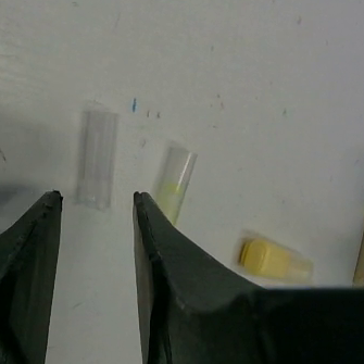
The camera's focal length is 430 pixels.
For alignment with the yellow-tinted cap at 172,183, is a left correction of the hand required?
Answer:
no
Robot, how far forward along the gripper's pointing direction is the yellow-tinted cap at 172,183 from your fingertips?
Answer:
46 mm
